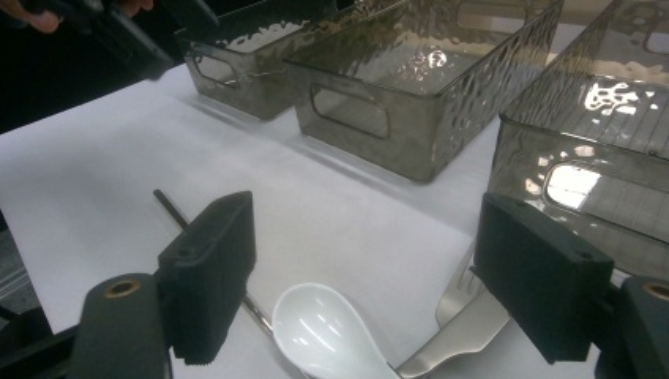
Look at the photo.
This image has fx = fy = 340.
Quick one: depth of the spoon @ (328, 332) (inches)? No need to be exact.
Maybe 8 in.
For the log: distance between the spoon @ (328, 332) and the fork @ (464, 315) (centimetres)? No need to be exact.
Around 7 cm, point to point.
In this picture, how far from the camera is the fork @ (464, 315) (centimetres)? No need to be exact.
It's roughly 18 cm from the lens.
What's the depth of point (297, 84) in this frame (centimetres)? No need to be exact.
Roughly 31 cm from the viewpoint.
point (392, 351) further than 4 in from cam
yes
